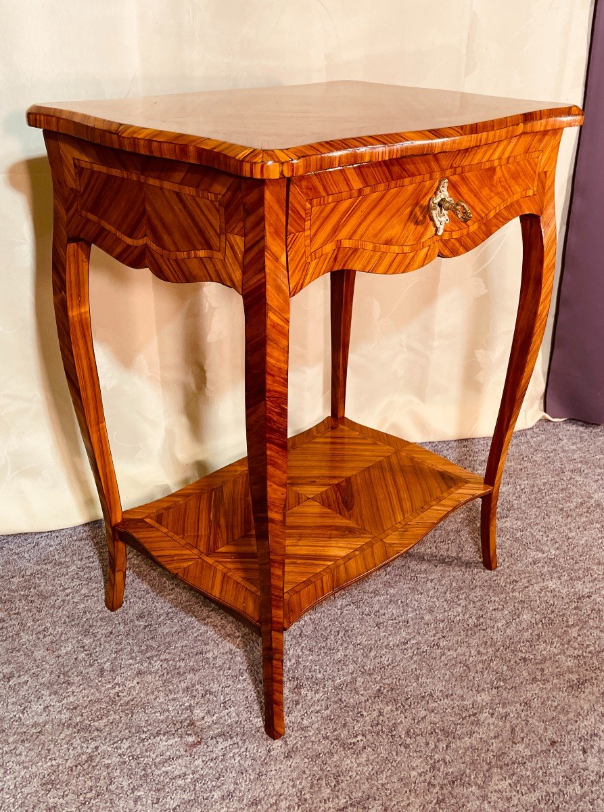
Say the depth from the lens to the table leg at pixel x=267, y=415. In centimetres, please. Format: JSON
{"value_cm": 134}
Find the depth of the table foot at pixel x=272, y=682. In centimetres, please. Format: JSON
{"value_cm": 152}
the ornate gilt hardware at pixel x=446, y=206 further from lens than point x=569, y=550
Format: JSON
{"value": false}
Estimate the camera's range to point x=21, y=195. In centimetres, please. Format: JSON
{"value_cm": 171}
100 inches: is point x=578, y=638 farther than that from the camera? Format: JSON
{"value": false}
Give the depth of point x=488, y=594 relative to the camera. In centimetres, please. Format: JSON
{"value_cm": 183}
